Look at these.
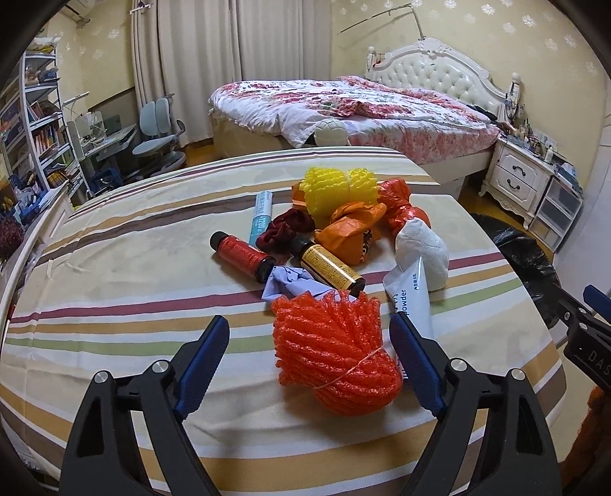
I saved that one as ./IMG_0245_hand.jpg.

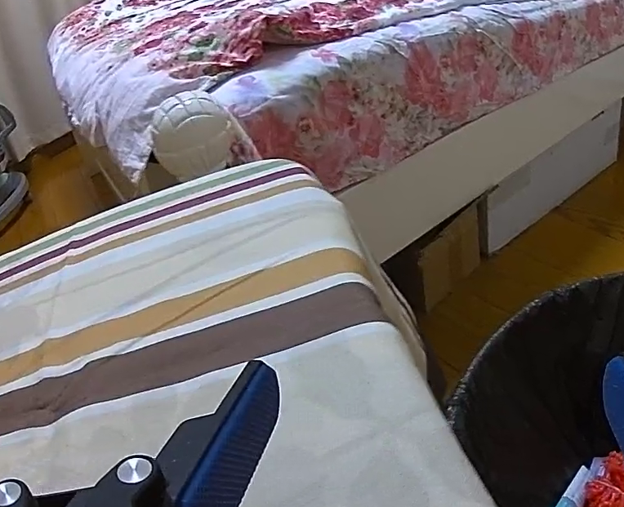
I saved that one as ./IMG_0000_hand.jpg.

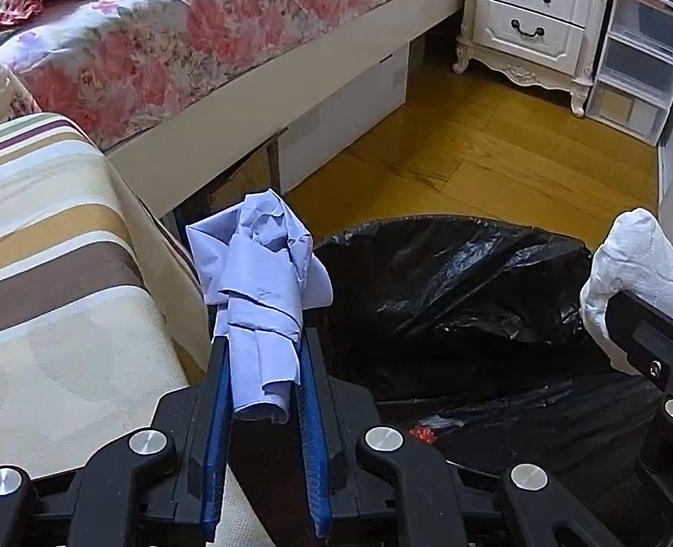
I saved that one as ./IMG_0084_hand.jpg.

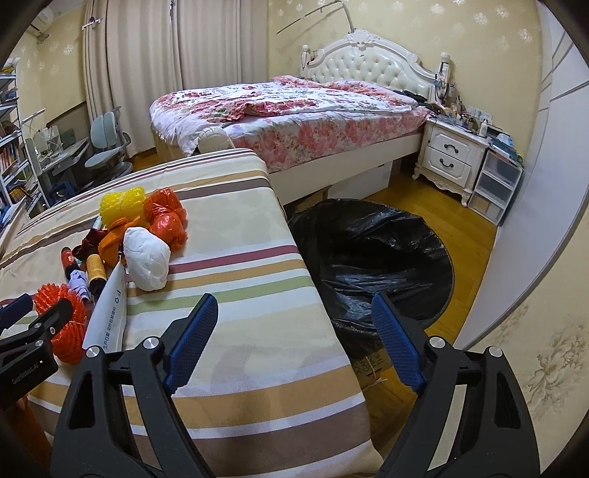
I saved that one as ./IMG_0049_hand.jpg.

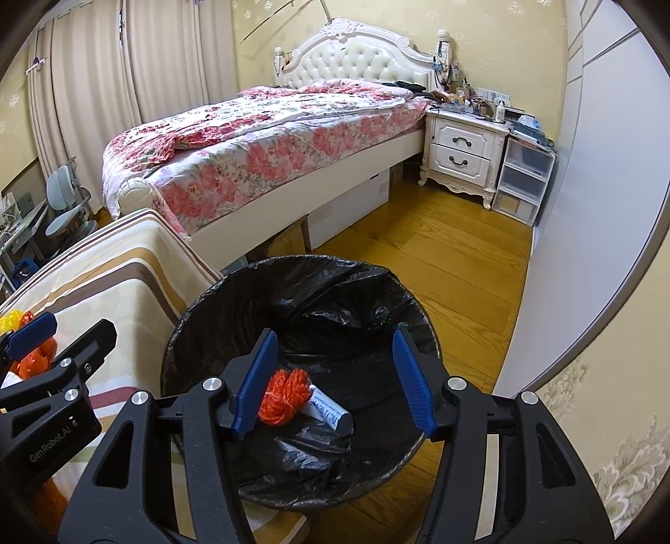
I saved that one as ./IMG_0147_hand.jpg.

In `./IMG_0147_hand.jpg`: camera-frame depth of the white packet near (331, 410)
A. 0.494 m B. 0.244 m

B.

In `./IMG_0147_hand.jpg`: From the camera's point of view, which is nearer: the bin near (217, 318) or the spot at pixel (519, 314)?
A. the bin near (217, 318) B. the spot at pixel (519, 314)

A.

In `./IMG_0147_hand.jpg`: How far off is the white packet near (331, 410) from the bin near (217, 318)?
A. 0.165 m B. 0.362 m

A.

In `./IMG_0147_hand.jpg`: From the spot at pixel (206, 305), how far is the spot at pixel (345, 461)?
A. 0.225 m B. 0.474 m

A.

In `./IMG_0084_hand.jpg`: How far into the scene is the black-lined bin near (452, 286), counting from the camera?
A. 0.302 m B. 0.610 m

A.

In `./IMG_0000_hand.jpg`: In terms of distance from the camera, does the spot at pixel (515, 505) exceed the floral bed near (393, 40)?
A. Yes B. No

B.

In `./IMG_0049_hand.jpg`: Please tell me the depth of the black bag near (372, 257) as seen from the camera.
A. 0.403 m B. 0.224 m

A.

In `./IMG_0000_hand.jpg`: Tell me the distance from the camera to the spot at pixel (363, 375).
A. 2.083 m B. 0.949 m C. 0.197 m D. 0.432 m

C.

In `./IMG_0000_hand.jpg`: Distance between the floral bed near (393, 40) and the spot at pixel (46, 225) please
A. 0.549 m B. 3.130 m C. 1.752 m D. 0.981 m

C.

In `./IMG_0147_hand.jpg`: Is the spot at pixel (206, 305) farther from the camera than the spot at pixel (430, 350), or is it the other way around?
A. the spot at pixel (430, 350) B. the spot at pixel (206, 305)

B.

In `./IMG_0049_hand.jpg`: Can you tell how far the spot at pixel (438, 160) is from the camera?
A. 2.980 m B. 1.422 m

B.

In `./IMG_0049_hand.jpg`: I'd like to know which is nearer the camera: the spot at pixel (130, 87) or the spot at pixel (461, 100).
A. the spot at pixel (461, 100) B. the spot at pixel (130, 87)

A.

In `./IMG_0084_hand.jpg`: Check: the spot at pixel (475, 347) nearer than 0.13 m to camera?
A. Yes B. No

B.

